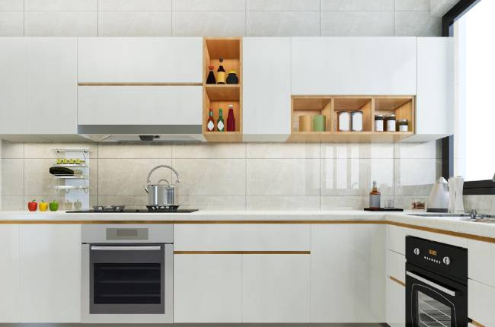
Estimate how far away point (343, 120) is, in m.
3.094
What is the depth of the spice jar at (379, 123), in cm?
308.0
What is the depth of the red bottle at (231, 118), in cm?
317.0
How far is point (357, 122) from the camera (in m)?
3.089
